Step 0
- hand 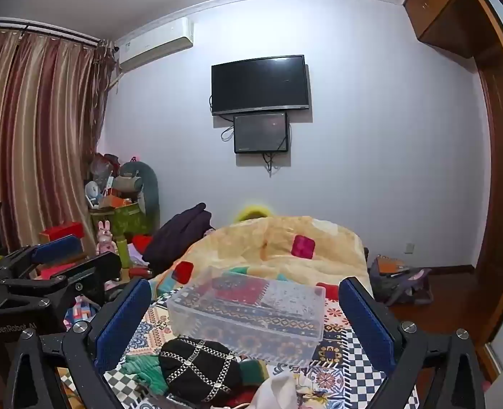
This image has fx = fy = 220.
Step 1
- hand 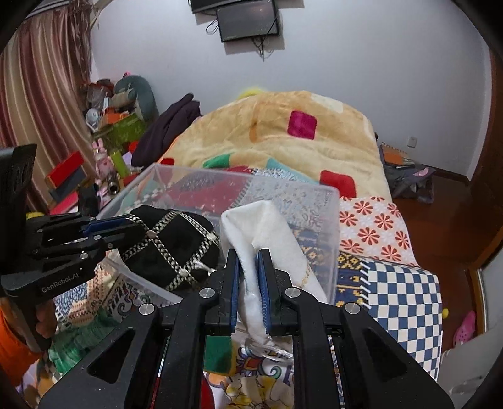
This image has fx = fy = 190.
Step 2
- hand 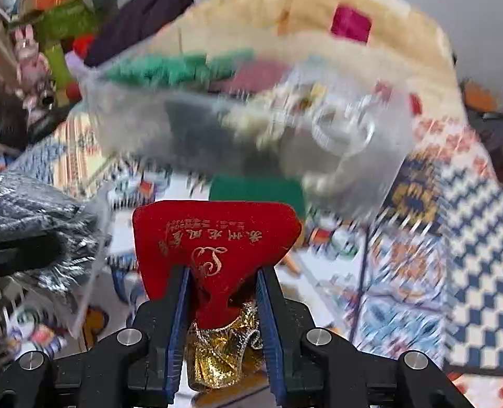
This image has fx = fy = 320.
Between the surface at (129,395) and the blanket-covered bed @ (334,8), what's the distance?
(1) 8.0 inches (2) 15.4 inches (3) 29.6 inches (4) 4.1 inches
(3)
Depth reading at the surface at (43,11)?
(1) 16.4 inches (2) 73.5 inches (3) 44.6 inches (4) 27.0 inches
(3)
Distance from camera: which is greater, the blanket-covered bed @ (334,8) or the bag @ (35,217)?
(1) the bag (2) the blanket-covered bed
(2)
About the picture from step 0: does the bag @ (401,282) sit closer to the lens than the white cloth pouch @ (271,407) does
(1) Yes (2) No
(2)
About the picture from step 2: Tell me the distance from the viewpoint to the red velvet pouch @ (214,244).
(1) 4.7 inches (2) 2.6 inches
(1)
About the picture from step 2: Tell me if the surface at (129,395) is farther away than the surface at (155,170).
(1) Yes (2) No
(2)
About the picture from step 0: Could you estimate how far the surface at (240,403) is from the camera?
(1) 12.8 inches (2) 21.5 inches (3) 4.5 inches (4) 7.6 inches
(4)
